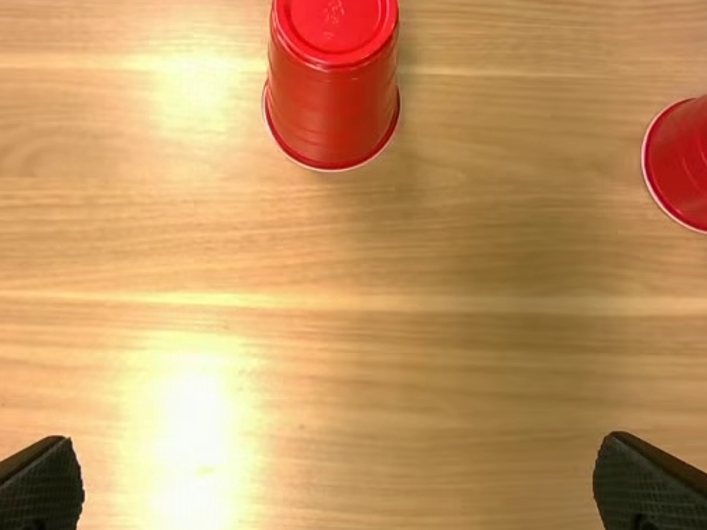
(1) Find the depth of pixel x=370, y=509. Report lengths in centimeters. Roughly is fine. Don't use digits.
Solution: thirty-five centimetres
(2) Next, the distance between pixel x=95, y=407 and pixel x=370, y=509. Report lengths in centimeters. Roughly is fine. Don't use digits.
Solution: nineteen centimetres
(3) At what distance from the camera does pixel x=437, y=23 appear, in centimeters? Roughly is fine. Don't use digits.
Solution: thirty-nine centimetres
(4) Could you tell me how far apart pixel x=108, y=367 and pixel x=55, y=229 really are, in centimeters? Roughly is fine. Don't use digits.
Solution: ten centimetres
